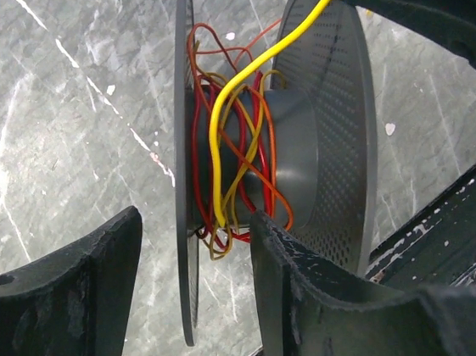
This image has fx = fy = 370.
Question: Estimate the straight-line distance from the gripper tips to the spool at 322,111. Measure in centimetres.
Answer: 7.5

